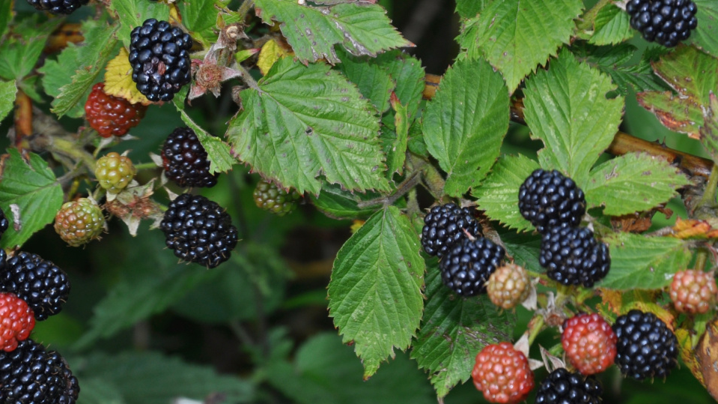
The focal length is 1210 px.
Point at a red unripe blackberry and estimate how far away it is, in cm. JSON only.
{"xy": [502, 374], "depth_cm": 25.4}
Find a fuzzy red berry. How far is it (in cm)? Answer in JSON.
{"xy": [588, 343], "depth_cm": 24.8}
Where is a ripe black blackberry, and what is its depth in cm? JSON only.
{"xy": [31, 383], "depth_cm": 26.8}
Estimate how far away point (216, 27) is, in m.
0.279
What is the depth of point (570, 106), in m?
0.278
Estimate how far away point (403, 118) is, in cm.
28.3
